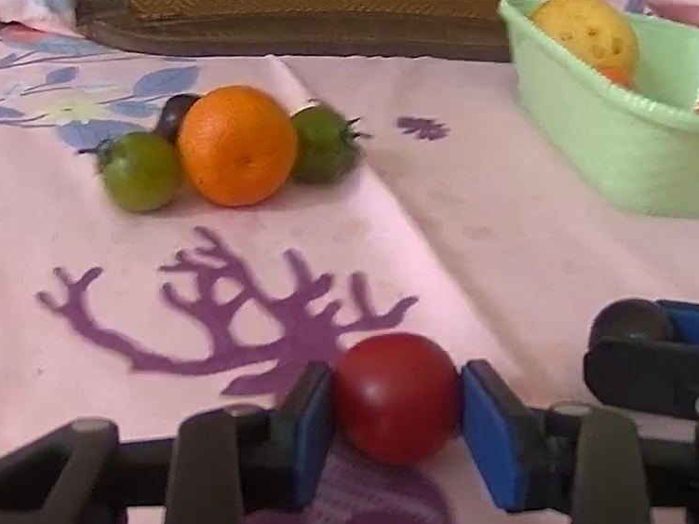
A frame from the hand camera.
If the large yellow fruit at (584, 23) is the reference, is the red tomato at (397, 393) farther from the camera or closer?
closer
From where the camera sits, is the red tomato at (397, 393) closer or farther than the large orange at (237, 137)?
closer
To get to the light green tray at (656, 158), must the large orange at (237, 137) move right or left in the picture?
right
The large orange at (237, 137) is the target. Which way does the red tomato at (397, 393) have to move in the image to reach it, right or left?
left
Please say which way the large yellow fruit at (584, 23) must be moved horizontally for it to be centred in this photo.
left
